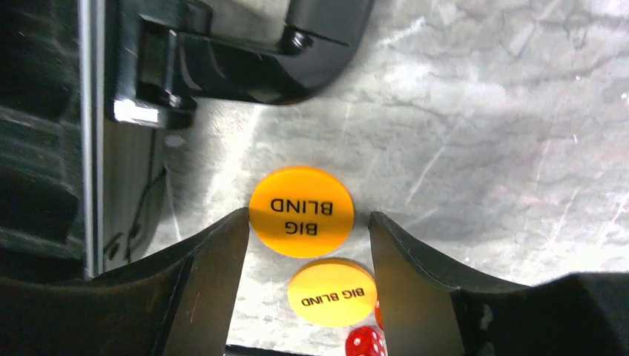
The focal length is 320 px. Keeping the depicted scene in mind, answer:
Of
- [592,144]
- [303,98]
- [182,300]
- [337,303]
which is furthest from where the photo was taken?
[337,303]

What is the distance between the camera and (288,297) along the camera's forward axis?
175 millimetres

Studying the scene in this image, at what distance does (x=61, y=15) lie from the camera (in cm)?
7.8

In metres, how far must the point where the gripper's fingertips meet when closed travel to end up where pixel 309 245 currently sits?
0.017

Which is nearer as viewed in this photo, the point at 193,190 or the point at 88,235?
the point at 88,235

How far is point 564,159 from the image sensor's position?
13.4cm

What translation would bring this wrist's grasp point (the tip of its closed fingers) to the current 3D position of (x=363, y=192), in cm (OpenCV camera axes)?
(2.5, -1.1, -0.3)

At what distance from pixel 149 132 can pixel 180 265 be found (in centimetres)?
5.3

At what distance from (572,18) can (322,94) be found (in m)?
0.091

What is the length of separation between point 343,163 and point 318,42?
5.6 centimetres

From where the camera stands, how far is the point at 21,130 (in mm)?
128

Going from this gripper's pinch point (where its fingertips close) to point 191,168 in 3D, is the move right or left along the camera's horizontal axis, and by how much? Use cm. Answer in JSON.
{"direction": "left", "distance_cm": 5.2}

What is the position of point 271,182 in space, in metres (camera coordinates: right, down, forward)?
(-0.022, 0.003, 0.144)

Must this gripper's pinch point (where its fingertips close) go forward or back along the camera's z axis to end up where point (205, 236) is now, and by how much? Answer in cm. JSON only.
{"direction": "back", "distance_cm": 4.4}

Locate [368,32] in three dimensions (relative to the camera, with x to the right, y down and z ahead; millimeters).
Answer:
(17, -52, 115)

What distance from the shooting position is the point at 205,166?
5.66 inches

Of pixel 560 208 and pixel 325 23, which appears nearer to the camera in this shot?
pixel 325 23

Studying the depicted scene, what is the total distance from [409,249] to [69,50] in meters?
0.107

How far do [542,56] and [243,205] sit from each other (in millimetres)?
136

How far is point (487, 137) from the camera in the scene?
0.432ft

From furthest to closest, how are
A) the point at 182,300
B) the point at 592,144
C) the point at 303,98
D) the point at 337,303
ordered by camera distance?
the point at 337,303 > the point at 592,144 > the point at 303,98 > the point at 182,300

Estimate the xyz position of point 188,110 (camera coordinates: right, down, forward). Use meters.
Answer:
(-0.037, -0.019, 0.091)

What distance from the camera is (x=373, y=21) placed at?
11.4 cm

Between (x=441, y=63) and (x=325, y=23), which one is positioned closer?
(x=325, y=23)

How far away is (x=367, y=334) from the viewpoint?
18.2cm

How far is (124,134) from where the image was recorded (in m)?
0.095

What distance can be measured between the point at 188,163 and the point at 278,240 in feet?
0.181
